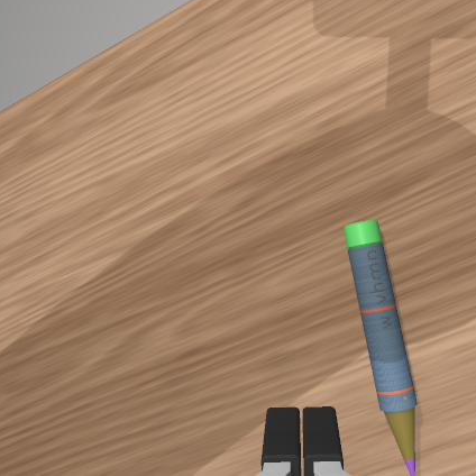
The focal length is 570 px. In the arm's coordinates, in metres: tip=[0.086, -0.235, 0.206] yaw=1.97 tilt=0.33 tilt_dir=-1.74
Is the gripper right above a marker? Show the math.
Marker: at (383, 333)
Going straight down, the gripper lands at: (371, 356)
Gap right in the image ≈ 0.009 m
Gap up in the image ≈ 0.014 m
Image right, in the arm's axes = (cos(yaw), sin(yaw)) = (cos(1.97), sin(1.97)) = (-0.389, 0.921)
Image up, in the arm's axes = (-sin(yaw), cos(yaw)) = (-0.921, -0.389)
Move = gap right × image right + gap up × image up = 0.009 × (-0.389, 0.921) + 0.014 × (-0.921, -0.389) = (-0.016, 0.003) m
Target = tip + move = (0.086, -0.235) + (-0.016, 0.003) = (0.070, -0.232) m
Distance to move = √((-0.016)² + 0.003²) = 0.016 m
Lined up (within 0.02 m)? 0.016 < 0.02, so yes
